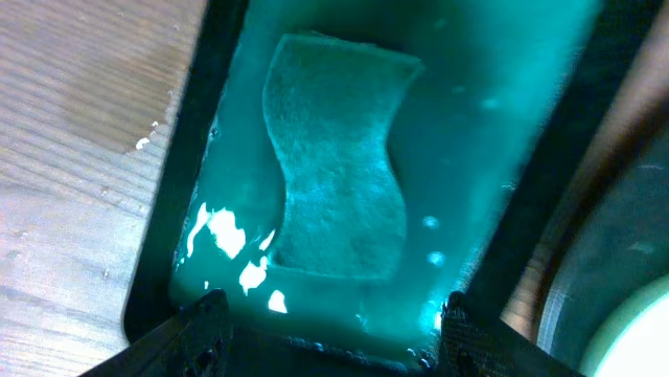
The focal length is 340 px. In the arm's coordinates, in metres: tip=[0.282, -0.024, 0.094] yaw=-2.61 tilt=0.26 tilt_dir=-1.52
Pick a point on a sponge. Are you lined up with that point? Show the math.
Sponge: at (336, 179)
Where the gripper would land: (316, 223)
Offset right in the picture ≈ 0.009 m
Offset up in the picture ≈ 0.021 m
Picture right, in the arm's axes = (cos(yaw), sin(yaw)) = (cos(-2.61), sin(-2.61)) = (-0.862, -0.507)
Picture up, in the arm's axes = (-sin(yaw), cos(yaw)) = (0.507, -0.862)
Move = offset right × picture right + offset up × picture up = 0.009 × (-0.862, -0.507) + 0.021 × (0.507, -0.862) = (0.003, -0.023) m
Target = tip + move = (0.282, -0.024) + (0.003, -0.023) = (0.285, -0.047) m
Distance to move = √(0.003² + (-0.023)²) = 0.023 m
Lined up (within 0.02 m)? 0.023 ≥ 0.02, so no
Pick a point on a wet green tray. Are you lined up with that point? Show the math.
Wet green tray: at (186, 167)
Where the gripper would land: (316, 223)
Offset right in the picture ≈ -0.068 m
Offset up in the picture ≈ 0.024 m
Picture right, in the arm's axes = (cos(yaw), sin(yaw)) = (cos(-2.61), sin(-2.61)) = (-0.862, -0.507)
Picture up, in the arm's axes = (-sin(yaw), cos(yaw)) = (0.507, -0.862)
Move = offset right × picture right + offset up × picture up = -0.068 × (-0.862, -0.507) + 0.024 × (0.507, -0.862) = (0.071, 0.014) m
Target = tip + move = (0.282, -0.024) + (0.071, 0.014) = (0.353, -0.010) m
Distance to move = √(0.071² + 0.014²) = 0.072 m
Lined up (within 0.02 m)? 0.072 ≥ 0.02, so no
